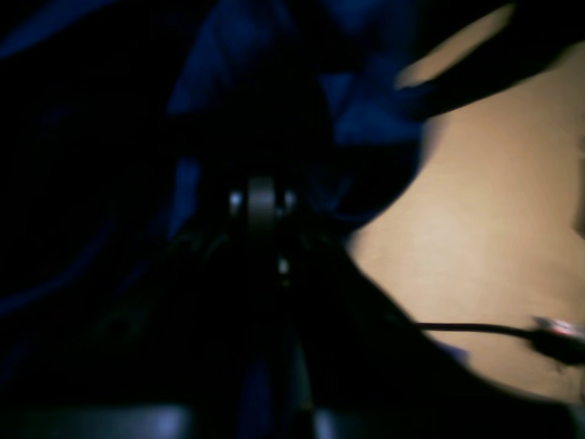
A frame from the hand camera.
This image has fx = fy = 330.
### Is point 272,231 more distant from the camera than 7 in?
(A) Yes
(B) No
(B) No

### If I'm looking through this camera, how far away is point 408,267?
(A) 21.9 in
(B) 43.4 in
(B) 43.4 in

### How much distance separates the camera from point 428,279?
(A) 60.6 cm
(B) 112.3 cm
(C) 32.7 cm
(B) 112.3 cm

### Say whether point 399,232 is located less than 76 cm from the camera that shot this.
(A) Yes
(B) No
(B) No

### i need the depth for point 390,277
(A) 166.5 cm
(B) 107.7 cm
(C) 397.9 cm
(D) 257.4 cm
(B) 107.7 cm

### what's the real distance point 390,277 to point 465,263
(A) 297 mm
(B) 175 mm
(A) 297 mm

